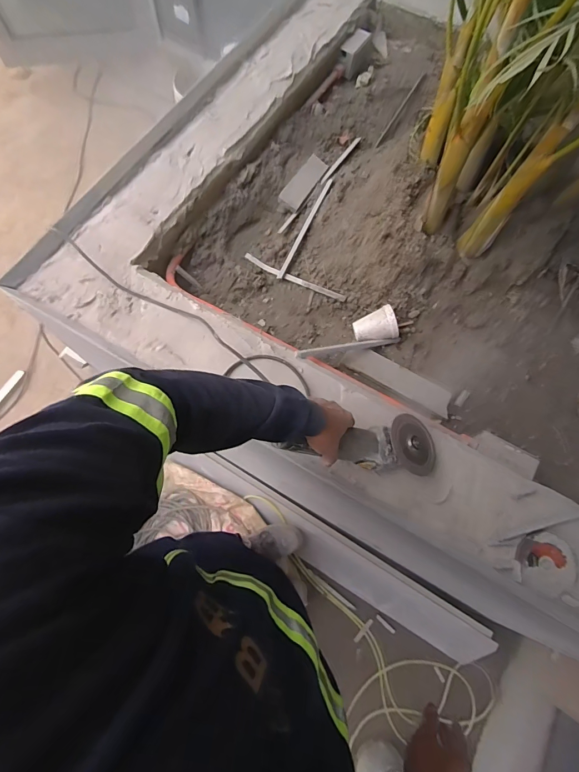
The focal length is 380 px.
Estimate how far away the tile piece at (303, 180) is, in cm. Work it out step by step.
Edges: (321, 160), (284, 207)
True span ~ 16.2 cm
Span in the image = sqrt((321 - 284)**2 + (207 - 160)**2) = 60 px
Distance from the camera = focal length * true span / span in the image = 380 * 16.2 / 60 = 102.6 cm
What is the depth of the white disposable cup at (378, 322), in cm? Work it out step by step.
Edges: (352, 324), (398, 324)
True span ~ 10.6 cm
Span in the image = 398 - 352 = 46 px
Distance from the camera = focal length * true span / span in the image = 380 * 10.6 / 46 = 87.6 cm
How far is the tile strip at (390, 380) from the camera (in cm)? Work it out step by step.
Edges: (346, 353), (448, 409)
True span ~ 25.9 cm
Span in the image = sqrt((448 - 346)**2 + (409 - 353)**2) = 116 px
Distance from the camera = focal length * true span / span in the image = 380 * 25.9 / 116 = 84.8 cm
